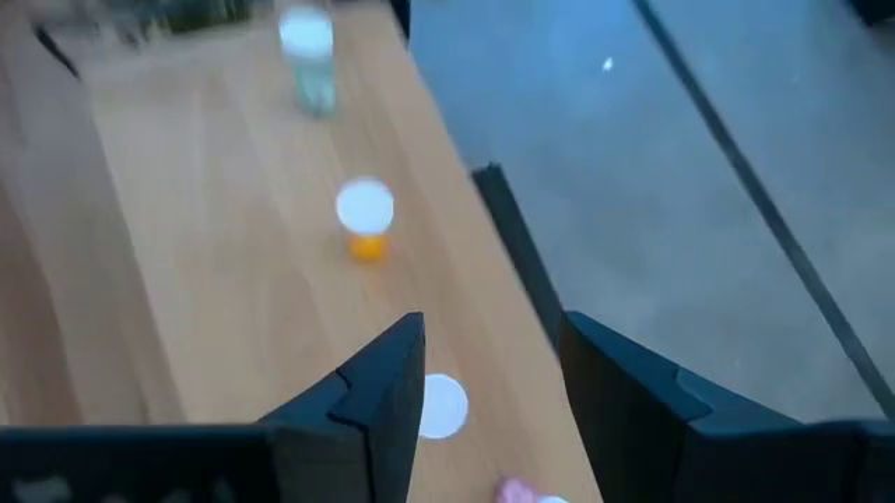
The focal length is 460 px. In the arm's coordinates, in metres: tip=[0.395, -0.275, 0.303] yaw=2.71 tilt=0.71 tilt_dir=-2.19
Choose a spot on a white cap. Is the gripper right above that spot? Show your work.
White cap: at (444, 405)
Where the gripper would land: (430, 376)
Offset right in the image ≈ -0.001 m
Offset up in the image ≈ -0.017 m
Image right, in the arm's axes = (cos(yaw), sin(yaw)) = (cos(2.71), sin(2.71)) = (-0.908, 0.418)
Image up, in the arm's axes = (-sin(yaw), cos(yaw)) = (-0.418, -0.908)
Move = offset right × image right + offset up × image up = -0.001 × (-0.908, 0.418) + (-0.017) × (-0.418, -0.908) = (0.008, 0.015) m
Goal = tip + move = (0.395, -0.275) + (0.008, 0.015) = (0.403, -0.260) m
Length of the move = √(0.008² + 0.015²) = 0.017 m
Lined up (within 0.02 m)? 0.017 < 0.02, so yes
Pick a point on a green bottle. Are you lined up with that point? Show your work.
Green bottle: at (308, 56)
Where the gripper would land: (430, 376)
Offset right in the image ≈ -0.075 m
Offset up in the image ≈ 0.154 m
Image right, in the arm's axes = (cos(yaw), sin(yaw)) = (cos(2.71), sin(2.71)) = (-0.908, 0.418)
Image up, in the arm's axes = (-sin(yaw), cos(yaw)) = (-0.418, -0.908)
Move = offset right × image right + offset up × image up = -0.075 × (-0.908, 0.418) + 0.154 × (-0.418, -0.908) = (0.004, -0.171) m
Goal = tip + move = (0.395, -0.275) + (0.004, -0.171) = (0.399, -0.446) m
Length of the move = √(0.004² + (-0.171)²) = 0.171 m
Lined up (within 0.02 m)? 0.171 ≥ 0.02, so no
